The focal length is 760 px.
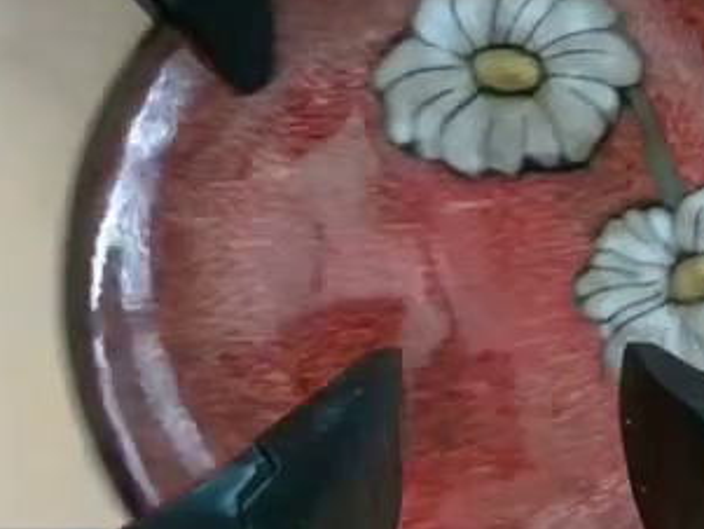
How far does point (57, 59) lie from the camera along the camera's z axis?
0.818ft

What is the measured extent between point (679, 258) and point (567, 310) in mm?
38

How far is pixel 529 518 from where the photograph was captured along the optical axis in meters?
0.210

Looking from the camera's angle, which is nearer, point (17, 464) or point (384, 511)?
point (384, 511)

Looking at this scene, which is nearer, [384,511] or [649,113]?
[384,511]

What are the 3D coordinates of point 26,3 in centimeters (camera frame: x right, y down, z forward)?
(-10.2, -8.3, 25.2)

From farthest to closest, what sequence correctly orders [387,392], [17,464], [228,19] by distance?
[17,464]
[228,19]
[387,392]

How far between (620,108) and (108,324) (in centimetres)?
16.3

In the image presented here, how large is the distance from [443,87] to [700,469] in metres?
0.169

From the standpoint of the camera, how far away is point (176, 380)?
0.725ft

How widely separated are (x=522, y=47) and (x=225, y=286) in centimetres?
11.4

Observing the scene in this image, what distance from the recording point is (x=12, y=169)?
0.246 m

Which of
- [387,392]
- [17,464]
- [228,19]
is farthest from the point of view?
[17,464]

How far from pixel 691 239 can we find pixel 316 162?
11.4cm

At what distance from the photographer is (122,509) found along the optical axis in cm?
23.3

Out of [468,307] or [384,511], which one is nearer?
[384,511]

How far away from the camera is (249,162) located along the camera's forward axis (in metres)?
0.229

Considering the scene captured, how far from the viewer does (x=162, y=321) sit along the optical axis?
0.222m

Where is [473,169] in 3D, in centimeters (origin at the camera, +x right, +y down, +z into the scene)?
(3.7, -2.8, 22.5)

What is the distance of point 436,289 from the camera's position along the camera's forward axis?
0.729 ft

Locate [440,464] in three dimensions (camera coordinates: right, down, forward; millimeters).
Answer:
(26, 57, 215)

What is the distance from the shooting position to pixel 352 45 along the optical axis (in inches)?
9.09

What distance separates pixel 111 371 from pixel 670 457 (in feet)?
0.564
